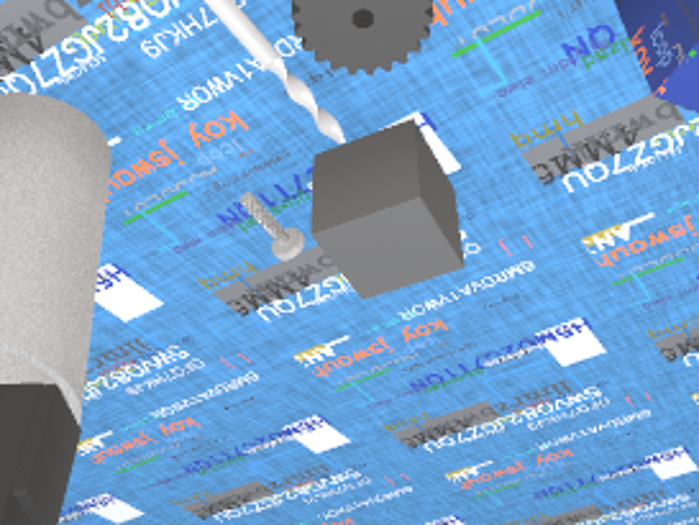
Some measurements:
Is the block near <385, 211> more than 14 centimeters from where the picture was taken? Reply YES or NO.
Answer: YES
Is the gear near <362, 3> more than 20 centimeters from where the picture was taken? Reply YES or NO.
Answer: YES
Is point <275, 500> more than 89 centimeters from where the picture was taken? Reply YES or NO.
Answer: NO
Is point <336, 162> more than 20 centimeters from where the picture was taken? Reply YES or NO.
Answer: YES
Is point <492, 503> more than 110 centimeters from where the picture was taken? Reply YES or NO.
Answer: NO
